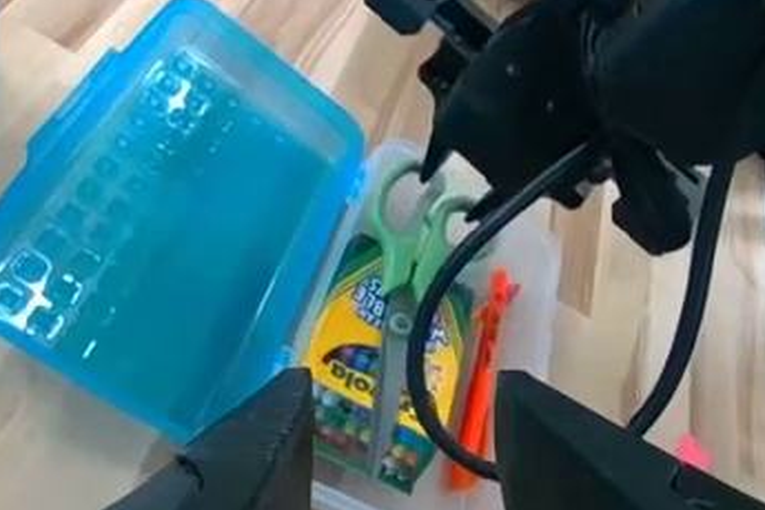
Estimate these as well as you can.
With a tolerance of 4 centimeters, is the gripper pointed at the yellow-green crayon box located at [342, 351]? no
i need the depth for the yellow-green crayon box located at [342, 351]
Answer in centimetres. 33
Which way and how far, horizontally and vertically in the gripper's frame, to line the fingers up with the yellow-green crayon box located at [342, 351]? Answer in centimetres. left 2; down 9
